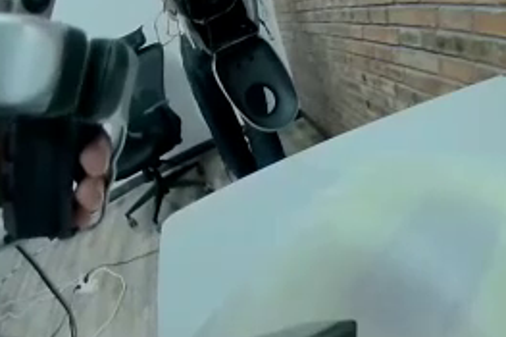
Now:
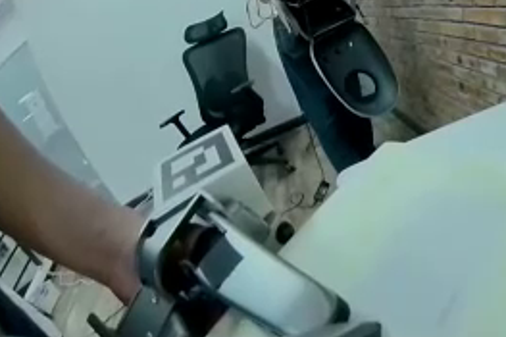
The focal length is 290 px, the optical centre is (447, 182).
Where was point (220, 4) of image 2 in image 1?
[139, 20]
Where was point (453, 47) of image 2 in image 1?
[357, 65]
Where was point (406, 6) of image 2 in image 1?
[318, 22]
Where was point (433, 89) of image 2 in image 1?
[345, 106]
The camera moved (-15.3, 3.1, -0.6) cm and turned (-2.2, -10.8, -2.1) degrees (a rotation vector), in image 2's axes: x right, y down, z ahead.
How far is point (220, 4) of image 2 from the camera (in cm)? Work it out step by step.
In image 1: (139, 20)
Lens distortion: too large to triangulate
Depth ≈ 162.3 cm
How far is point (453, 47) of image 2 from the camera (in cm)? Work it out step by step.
In image 1: (357, 65)
Lens distortion: too large to triangulate
Depth ≈ 111.4 cm
